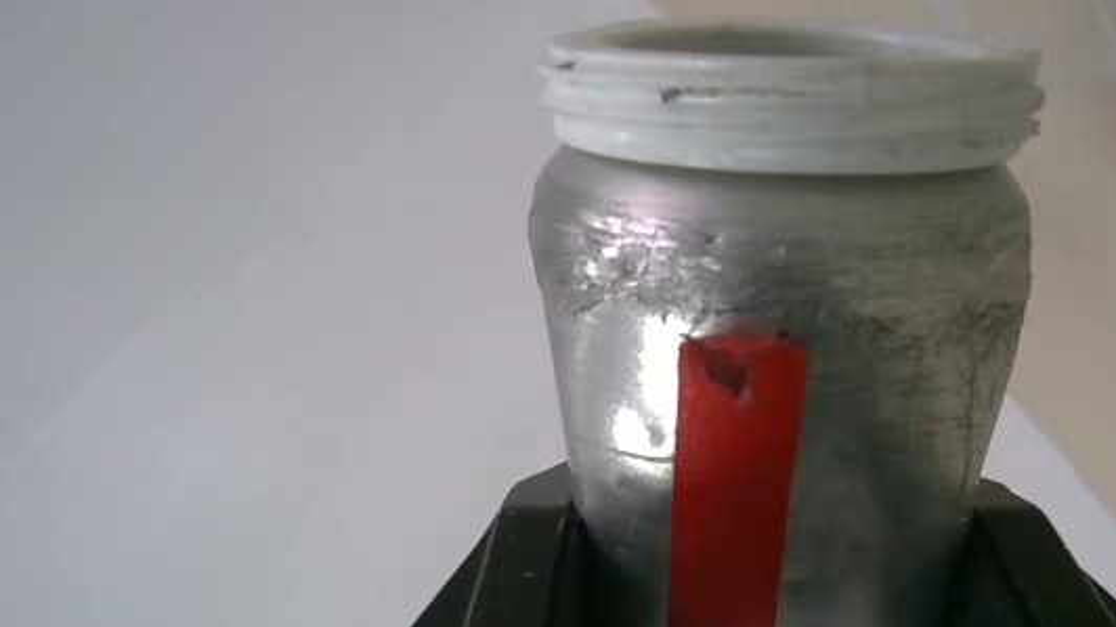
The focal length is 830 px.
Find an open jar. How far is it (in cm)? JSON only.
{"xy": [781, 458], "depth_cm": 6.5}
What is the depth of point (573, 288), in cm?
6.8
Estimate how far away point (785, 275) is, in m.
0.060
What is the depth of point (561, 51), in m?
0.064
